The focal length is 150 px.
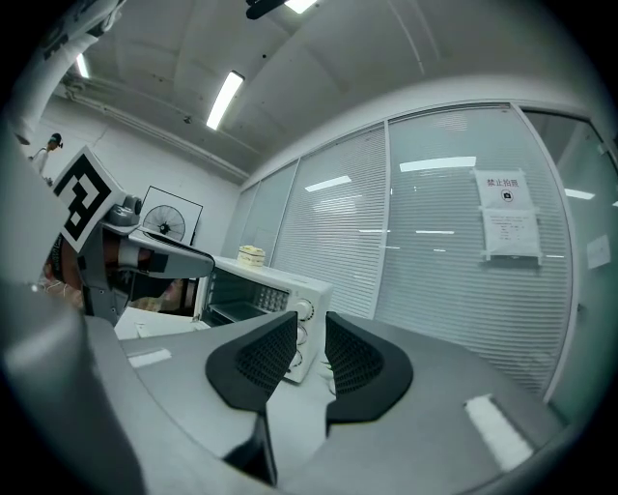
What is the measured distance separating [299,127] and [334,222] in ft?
6.842

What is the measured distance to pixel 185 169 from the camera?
243.8 centimetres

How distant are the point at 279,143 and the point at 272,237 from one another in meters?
2.017

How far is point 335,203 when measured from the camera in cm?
110.0

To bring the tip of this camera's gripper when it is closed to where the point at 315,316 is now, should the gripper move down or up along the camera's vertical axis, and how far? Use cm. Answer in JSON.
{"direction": "down", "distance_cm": 11.1}

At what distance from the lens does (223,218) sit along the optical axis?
9.776ft

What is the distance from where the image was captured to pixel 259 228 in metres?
1.883

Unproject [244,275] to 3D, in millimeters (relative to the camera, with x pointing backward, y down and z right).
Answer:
(-382, 88, -181)

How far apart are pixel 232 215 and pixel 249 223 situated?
1316 millimetres

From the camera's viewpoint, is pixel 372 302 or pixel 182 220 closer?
pixel 372 302

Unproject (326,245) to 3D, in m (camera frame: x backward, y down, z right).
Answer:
(-1.046, 0.011, 0.123)

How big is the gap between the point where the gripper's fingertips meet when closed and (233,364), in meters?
0.067

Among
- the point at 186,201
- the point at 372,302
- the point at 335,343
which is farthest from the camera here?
the point at 186,201

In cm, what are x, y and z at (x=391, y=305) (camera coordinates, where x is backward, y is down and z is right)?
(-65.8, 31.4, 41.8)

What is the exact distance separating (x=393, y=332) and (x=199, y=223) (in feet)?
11.553

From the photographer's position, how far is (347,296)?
0.828 m

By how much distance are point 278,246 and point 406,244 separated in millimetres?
1131

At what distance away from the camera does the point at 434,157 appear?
652mm

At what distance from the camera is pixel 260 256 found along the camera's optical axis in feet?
1.872

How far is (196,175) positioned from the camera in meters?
2.601

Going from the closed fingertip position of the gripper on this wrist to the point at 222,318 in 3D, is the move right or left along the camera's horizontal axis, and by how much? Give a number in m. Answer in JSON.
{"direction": "left", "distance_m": 0.311}

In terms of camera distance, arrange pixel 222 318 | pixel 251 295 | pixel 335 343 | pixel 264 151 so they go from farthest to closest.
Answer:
pixel 264 151 > pixel 251 295 > pixel 222 318 > pixel 335 343

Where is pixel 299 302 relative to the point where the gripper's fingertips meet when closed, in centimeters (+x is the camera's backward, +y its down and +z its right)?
(-21.3, 8.1, -1.6)

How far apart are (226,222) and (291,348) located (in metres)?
3.508

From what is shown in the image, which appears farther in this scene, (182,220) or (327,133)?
(182,220)

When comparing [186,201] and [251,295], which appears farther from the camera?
[186,201]

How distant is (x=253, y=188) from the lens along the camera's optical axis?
8.556ft
